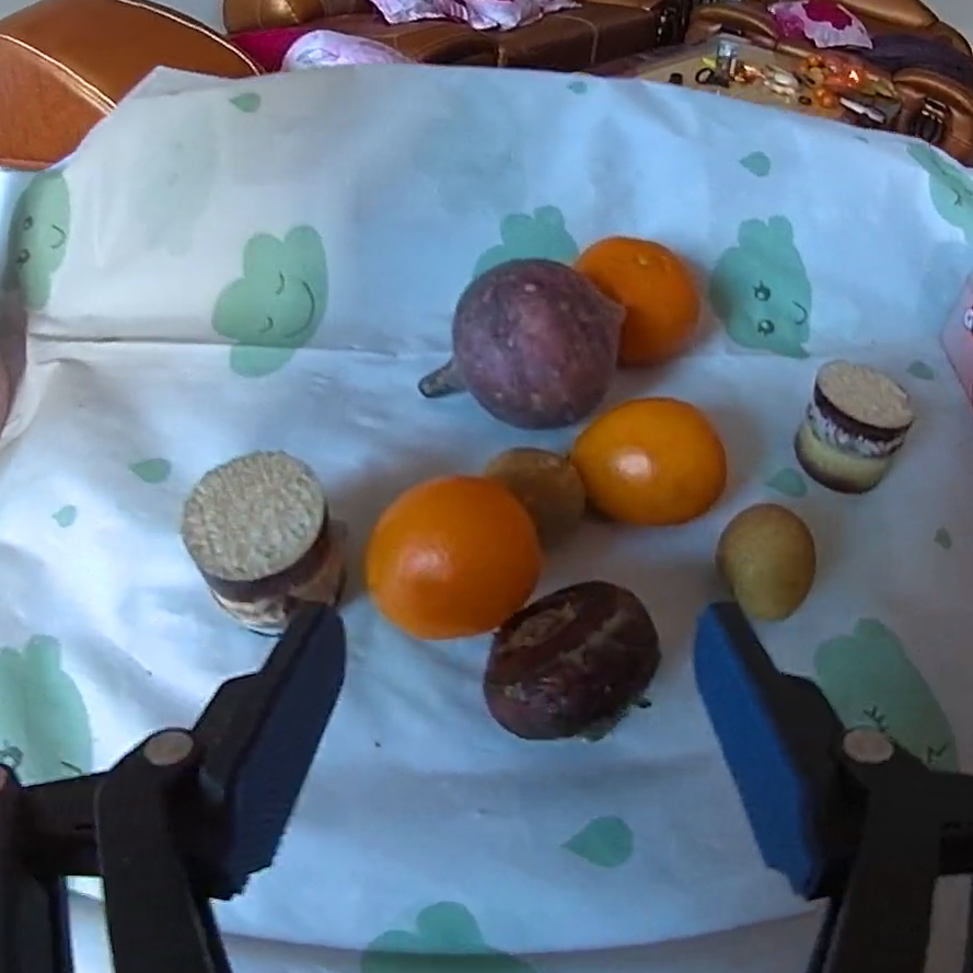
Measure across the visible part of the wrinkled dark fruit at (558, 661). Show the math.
True span ~ 3.4 cm
Edges: (487, 666), (659, 654)
Apparent span = sqrt((659 - 487)**2 + (666 - 654)**2) = 172 px
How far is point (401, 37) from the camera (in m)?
1.724
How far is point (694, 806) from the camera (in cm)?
12.7
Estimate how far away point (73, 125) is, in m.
0.802
